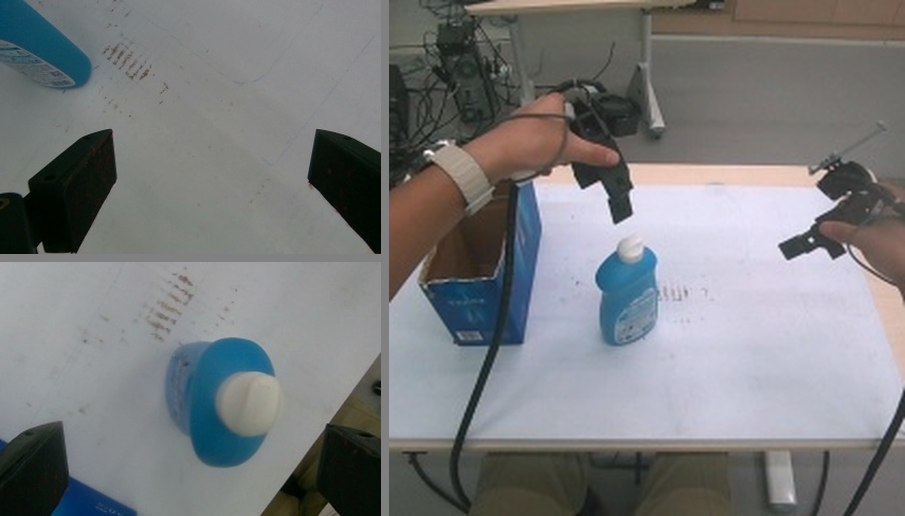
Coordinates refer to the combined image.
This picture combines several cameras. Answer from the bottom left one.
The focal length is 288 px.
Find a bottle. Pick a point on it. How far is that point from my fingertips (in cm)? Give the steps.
Where the fingertips would meet: at (187, 434), depth ≈ 11.4 cm
Bottle: at (229, 405), depth ≈ 14.9 cm
Ahead = object depth − fingertip depth = 14.9 − 11.4 = 3.5 cm
Right of the fingertips ≈ 2.5 cm
Down from the fingertips ≈ -1.3 cm
Straight-line distance = √(ahead² + right² + down²) = √(3.5² + 2.5² + (-1.3)²) = 4.5 cm
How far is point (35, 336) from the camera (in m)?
0.312
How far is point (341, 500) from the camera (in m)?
0.085
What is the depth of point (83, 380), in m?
0.325
